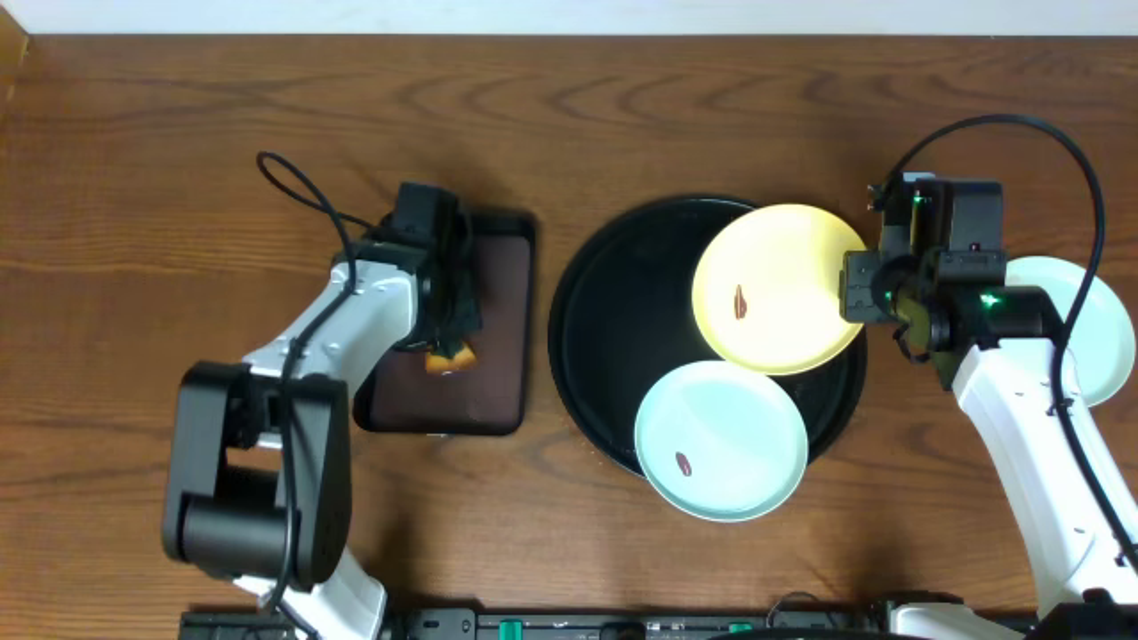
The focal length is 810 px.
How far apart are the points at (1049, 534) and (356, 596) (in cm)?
48.4
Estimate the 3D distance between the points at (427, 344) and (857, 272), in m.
0.428
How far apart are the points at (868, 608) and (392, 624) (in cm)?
42.5
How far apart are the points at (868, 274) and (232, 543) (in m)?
0.553
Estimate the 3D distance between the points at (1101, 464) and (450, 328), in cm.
57.2
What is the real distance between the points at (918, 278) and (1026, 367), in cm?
15.2
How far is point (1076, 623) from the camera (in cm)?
40.1
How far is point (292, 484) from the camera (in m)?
0.463
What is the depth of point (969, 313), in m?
0.546
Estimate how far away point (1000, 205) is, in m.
0.586
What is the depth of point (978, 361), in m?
0.526
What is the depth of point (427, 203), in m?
0.730
